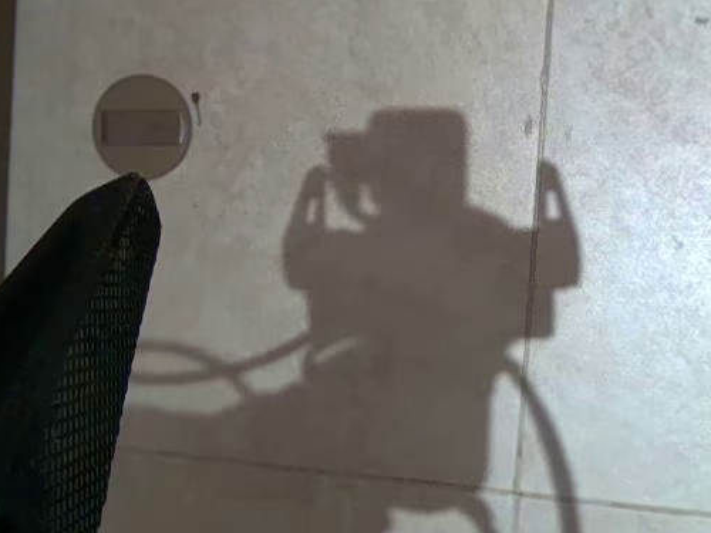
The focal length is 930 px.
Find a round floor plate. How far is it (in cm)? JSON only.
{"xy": [142, 125], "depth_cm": 51.6}
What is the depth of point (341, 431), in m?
0.50
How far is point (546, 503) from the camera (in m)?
0.49
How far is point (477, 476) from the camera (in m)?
0.49
